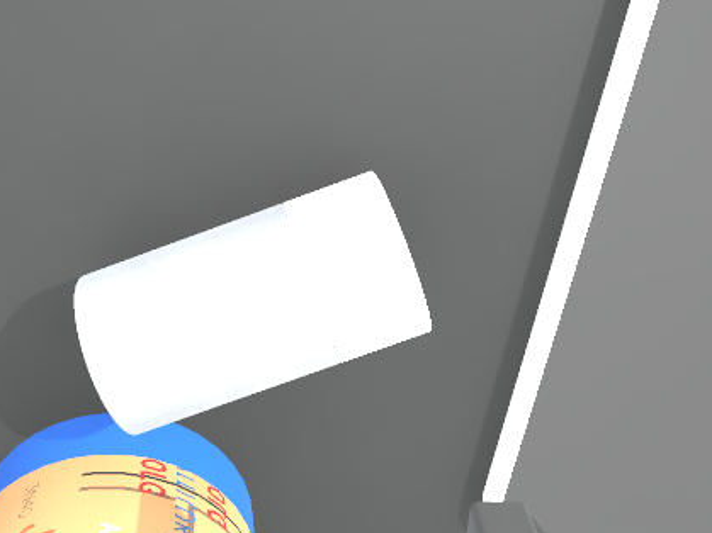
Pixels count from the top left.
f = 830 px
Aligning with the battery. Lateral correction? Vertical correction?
right 0.8 centimetres; up 0.4 centimetres
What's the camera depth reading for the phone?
17.7 centimetres
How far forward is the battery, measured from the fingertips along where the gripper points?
4.8 centimetres
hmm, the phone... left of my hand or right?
right
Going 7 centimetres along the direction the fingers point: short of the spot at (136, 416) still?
no
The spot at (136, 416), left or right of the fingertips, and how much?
left 1.2 centimetres
